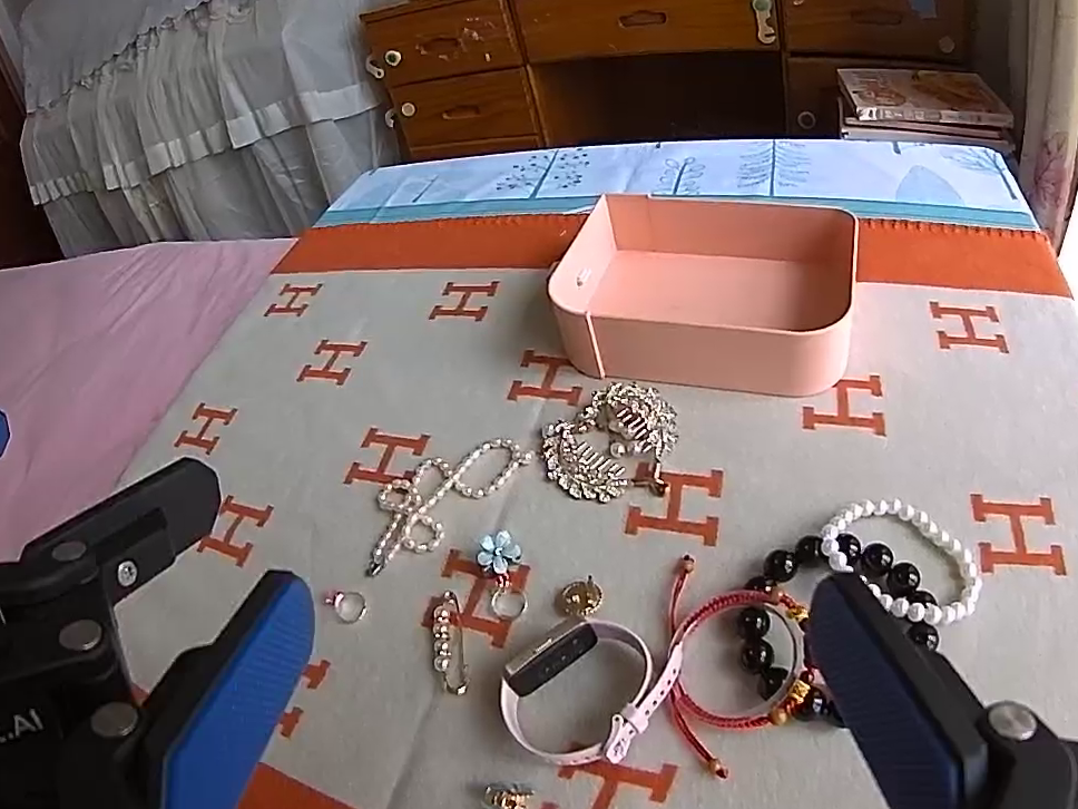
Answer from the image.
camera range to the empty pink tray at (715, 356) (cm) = 36.2
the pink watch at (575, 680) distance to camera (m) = 0.277
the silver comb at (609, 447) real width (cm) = 7.4
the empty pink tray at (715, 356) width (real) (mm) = 190
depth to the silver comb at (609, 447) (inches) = 14.4
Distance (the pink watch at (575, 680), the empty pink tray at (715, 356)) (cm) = 18.4
